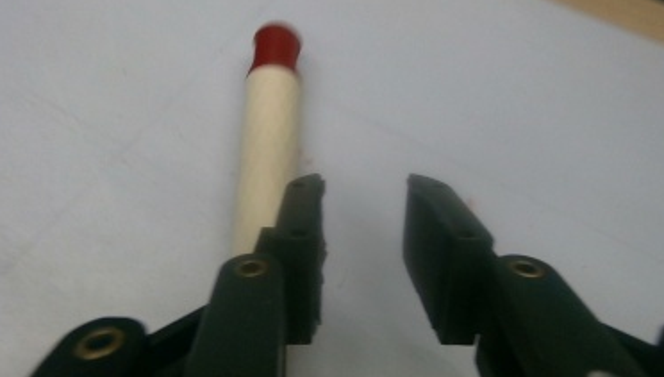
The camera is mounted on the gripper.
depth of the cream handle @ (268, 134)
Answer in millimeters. 154
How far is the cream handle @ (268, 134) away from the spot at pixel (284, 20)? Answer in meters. 0.086
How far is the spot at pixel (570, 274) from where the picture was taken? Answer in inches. 6.2
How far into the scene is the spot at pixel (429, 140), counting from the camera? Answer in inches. 7.1
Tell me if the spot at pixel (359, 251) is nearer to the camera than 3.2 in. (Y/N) N
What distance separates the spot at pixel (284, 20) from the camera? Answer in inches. 8.1
